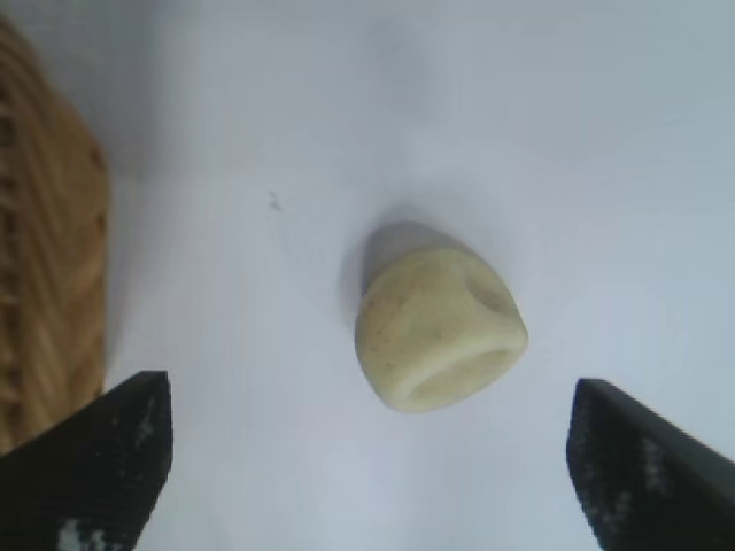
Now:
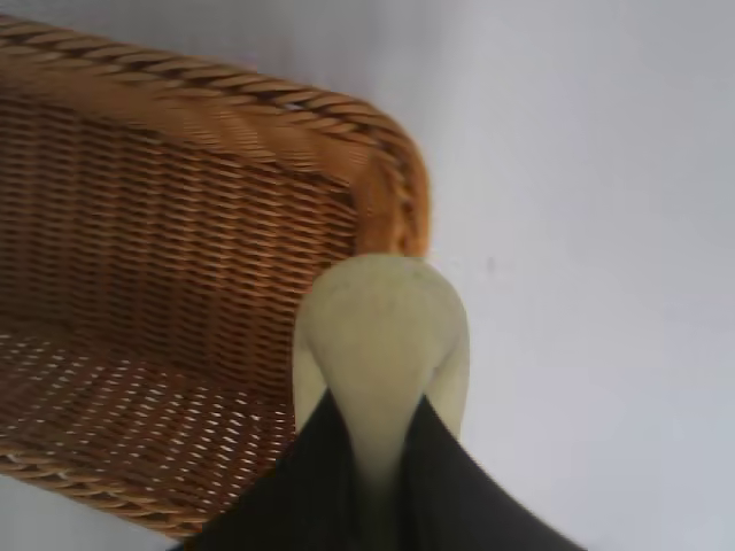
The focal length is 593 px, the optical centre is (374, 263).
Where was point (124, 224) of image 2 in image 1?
out of view
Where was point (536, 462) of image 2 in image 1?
[379, 445]
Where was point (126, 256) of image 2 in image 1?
out of view
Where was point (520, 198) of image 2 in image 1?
[292, 124]
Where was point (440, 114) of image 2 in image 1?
[165, 27]
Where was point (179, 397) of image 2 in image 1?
out of view
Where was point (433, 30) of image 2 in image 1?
out of view
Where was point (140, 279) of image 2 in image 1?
out of view
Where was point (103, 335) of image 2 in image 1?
out of view
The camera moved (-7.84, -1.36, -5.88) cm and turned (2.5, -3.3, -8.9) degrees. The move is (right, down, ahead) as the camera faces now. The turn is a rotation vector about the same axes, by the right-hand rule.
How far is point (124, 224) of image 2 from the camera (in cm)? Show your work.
In image 1: out of view, so can't triangulate
Estimated depth ~ 30.7 cm
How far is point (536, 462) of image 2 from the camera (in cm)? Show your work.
In image 1: (379, 445)
Lens distortion: small
With the camera's turn undone = (379, 445) rotated by (-2.5, 3.3, 8.9) degrees = (383, 475)
Disparity in x = 383 - 536 = -153 px
Pixels from centre = 383 - 374 = 9 px
Depth = (focal length * move right - pixels from centre * move ahead) / disparity = (593 * (-7.84) - 9 * (-5.88)) / (-153) = (-4649.12 - (-52.92)) / (-153) = -4596.2 / (-153) = 30.0 cm
